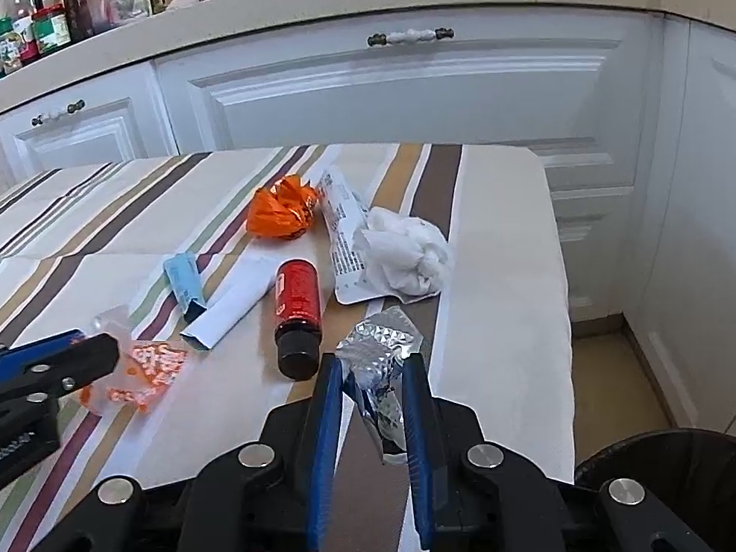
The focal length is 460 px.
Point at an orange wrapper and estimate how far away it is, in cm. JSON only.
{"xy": [282, 209], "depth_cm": 29.9}
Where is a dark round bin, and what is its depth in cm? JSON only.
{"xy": [726, 488], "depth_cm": 28.2}
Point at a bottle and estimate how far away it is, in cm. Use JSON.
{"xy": [299, 320], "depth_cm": 21.5}
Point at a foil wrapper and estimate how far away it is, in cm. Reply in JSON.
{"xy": [373, 353], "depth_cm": 13.7}
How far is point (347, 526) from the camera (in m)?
0.145
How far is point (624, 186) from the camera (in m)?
0.725
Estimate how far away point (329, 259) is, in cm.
29.0
